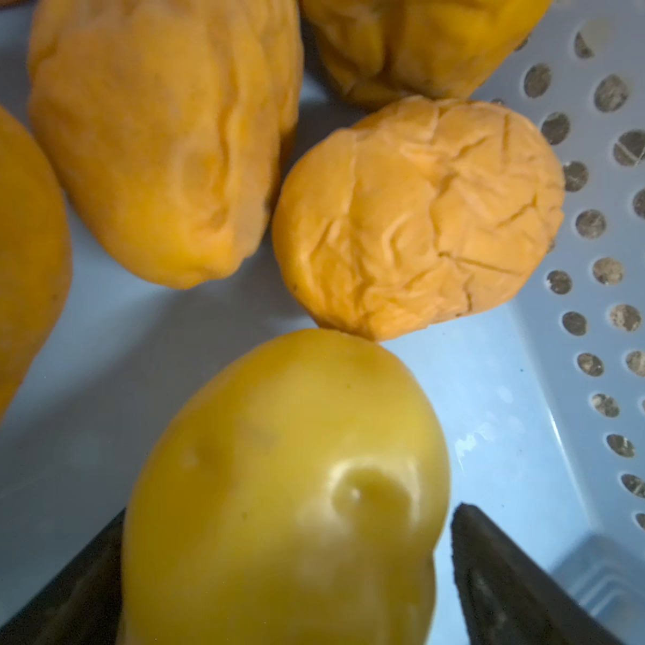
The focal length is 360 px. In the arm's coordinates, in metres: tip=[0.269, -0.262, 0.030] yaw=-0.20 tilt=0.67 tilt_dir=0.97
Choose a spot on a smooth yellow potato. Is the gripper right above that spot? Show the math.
Smooth yellow potato: pixel (280, 446)
Spot straight below the gripper: (300, 525)
Gap right in the image ≈ -0.013 m
Gap up in the image ≈ 0.025 m
Image right, in the arm's axes = (cos(yaw), sin(yaw)) = (cos(-0.20), sin(-0.20)) = (0.980, -0.199)
Image up, in the arm's axes = (-sin(yaw), cos(yaw)) = (0.199, 0.980)
Move = gap right × image right + gap up × image up = -0.013 × (0.980, -0.199) + 0.025 × (0.199, 0.980) = (-0.008, 0.027) m
Target = tip + move = (0.269, -0.262) + (-0.008, 0.027) = (0.261, -0.235) m
Distance to move = √((-0.008)² + 0.027²) = 0.028 m
Lined up (within 0.02 m)? 0.028 ≥ 0.02, so no
